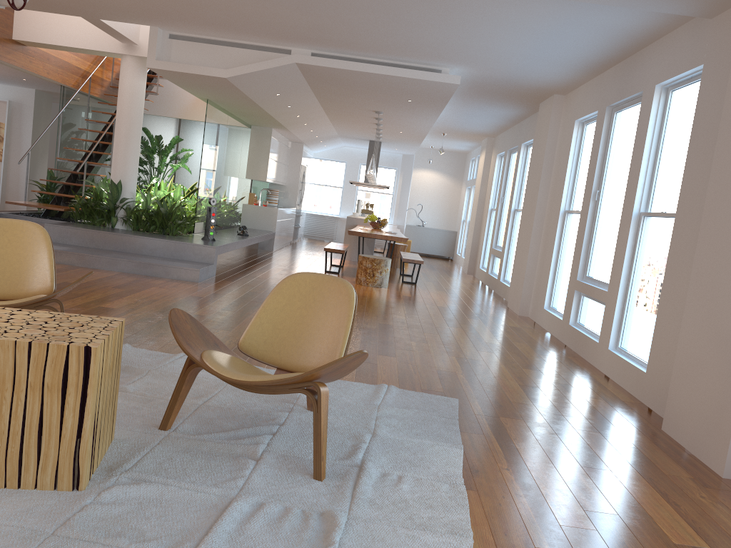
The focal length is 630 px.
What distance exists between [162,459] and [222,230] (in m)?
8.08

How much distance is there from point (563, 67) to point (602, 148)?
919mm

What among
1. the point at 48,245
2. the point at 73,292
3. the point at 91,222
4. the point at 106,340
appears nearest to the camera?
the point at 106,340

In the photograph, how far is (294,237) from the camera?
14.7 meters

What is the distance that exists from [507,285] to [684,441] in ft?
18.9

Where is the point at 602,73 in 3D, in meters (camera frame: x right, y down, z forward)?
(2.35, -1.98, 6.27)

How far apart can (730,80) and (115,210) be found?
7032 millimetres

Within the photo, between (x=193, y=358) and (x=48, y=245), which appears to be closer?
(x=193, y=358)

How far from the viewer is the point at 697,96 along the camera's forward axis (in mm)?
4237

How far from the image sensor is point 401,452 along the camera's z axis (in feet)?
9.63

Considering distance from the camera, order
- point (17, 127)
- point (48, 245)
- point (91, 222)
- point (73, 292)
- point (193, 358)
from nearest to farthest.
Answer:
point (193, 358)
point (48, 245)
point (73, 292)
point (91, 222)
point (17, 127)

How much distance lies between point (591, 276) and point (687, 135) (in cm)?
180

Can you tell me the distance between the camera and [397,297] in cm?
804

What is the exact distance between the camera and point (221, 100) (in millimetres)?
8779

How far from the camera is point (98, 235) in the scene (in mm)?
7634

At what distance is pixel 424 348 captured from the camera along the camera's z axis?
523cm

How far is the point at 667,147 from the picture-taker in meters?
4.86

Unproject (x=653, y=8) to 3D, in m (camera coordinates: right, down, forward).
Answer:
(1.89, -1.74, 4.15)

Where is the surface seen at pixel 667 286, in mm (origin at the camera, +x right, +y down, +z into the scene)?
(2052, 85, 4296)

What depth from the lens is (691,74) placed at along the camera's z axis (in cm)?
448

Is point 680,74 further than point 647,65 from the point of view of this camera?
No

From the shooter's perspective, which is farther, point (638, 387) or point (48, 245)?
point (638, 387)

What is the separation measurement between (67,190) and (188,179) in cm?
359
